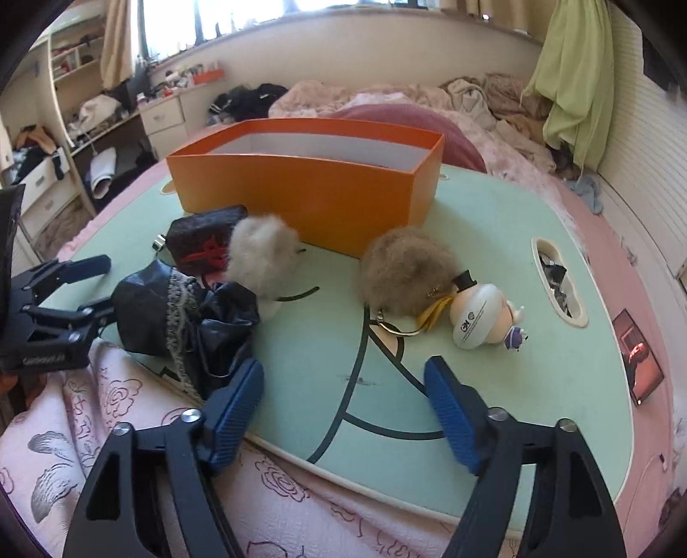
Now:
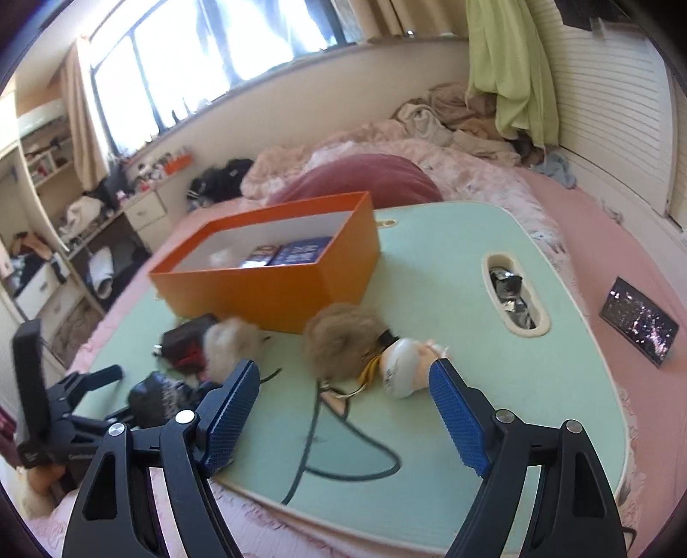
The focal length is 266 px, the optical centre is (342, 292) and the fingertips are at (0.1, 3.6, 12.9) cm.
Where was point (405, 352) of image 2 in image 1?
[493, 298]
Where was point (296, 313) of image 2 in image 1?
[351, 228]
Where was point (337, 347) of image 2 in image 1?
[409, 274]
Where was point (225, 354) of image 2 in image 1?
[258, 254]
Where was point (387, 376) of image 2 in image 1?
[468, 319]
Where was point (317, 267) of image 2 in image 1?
[411, 178]
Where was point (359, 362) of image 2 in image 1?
[424, 299]
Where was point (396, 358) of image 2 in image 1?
[483, 301]
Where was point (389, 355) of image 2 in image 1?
[471, 297]
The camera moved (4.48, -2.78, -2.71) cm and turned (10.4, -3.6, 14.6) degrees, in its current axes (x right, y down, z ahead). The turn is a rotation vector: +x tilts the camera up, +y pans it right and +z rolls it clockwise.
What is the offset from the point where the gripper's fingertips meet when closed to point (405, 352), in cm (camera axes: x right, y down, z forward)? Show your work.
In image 1: (493, 298)
Lens distortion: too large to triangulate
Depth ≈ 13.4 cm
Right of the camera ≈ 3.3 cm
Down from the camera ≈ 3.2 cm
From the fingertips = (right, down, depth) - fingertips = (3.3, 3.2, 13.4) - (0.1, 3.6, 12.9) = (3.2, -0.4, 0.5) cm
Between the fingers? maybe
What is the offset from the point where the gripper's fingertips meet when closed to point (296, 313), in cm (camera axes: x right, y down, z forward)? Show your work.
In image 1: (351, 228)
Lens distortion: small
With the camera's turn undone = (351, 228) rotated by (-10.4, 3.6, -14.6) degrees = (357, 275)
Shift in x = 357 - 296 = 61 px
Pixels from centre = 357 - 342 = 15 px
Depth = (focal length × move right - pixels from centre × move ahead) / shift = (266 × 4.48 - 15 × (-2.71)) / 61 = (1191.68 - (-40.65)) / 61 = 1232.33 / 61 = 20.2 cm
Right of the camera = (x - centre x) × depth / focal length = (296 - 342) × 20.2 / 266 = -3.5 cm
Down from the camera = (y - centre y) × depth / focal length = (313 - 292) × 20.2 / 266 = 1.6 cm
From the fingertips = (right, down, depth) - fingertips = (-3.5, 1.6, 20.2) - (0.1, 3.6, 12.9) = (-3.6, -2.0, 7.3) cm
Between the fingers? no
